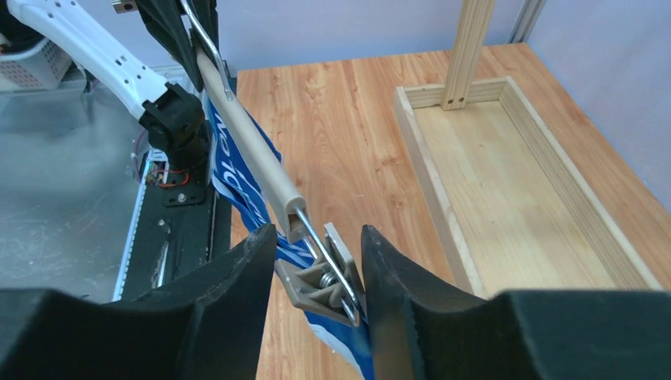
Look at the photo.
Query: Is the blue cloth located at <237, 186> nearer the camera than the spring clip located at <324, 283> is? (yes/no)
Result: no
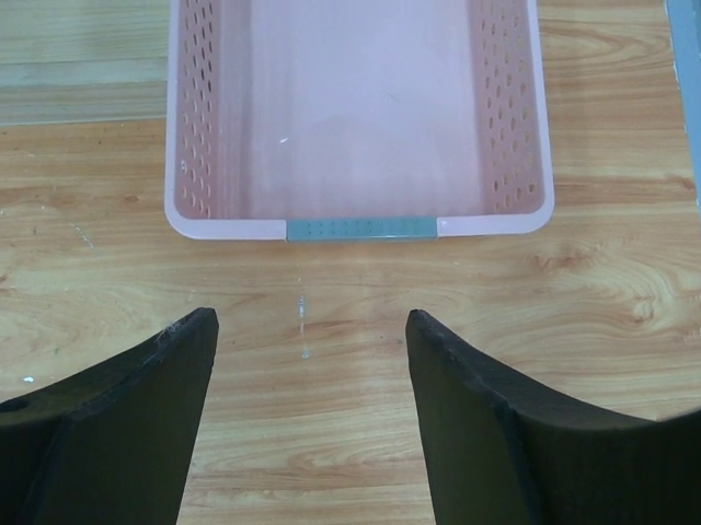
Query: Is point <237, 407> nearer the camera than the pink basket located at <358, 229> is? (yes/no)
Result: no
